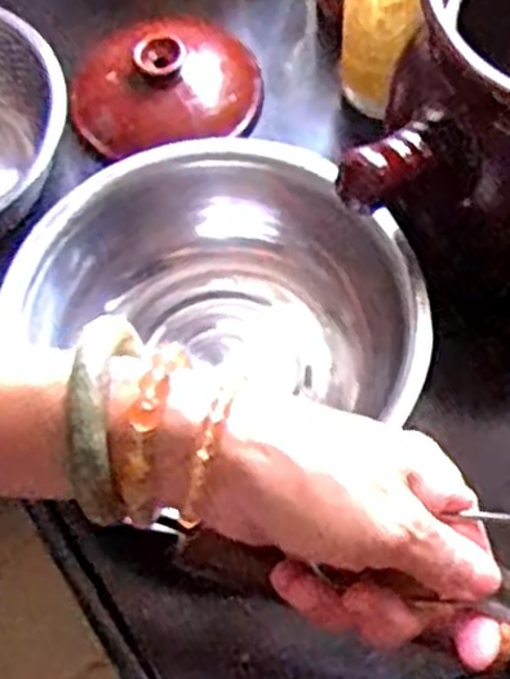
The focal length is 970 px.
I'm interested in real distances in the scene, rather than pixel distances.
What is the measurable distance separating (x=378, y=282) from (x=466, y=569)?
25.3cm

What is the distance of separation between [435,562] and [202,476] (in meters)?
0.087

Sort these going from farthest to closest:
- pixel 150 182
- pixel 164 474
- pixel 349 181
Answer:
pixel 150 182
pixel 349 181
pixel 164 474

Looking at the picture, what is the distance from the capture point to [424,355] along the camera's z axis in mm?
575

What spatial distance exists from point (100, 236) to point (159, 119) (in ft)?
0.502

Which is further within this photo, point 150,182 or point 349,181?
point 150,182

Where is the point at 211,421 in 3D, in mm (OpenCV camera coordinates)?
(-15, 27, 333)

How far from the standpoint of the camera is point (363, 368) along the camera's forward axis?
0.597 m

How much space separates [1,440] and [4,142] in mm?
473

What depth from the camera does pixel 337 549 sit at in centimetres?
34.1

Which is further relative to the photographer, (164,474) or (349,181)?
(349,181)

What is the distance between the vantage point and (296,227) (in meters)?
0.611

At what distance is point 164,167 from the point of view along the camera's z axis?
648 mm

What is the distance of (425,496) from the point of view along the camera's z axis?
1.177 ft

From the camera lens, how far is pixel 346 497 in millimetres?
332

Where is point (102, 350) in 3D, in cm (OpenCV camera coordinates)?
(-5.6, 0.4, 35.6)

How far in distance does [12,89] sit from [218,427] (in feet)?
1.726

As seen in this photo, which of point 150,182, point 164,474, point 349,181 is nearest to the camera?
point 164,474

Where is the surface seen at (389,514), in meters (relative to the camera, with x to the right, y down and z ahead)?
(0.045, 0.059, 0.336)

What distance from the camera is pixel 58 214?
639 mm

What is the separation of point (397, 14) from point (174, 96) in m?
0.190

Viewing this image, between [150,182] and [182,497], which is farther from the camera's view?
[150,182]

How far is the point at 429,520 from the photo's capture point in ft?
1.142
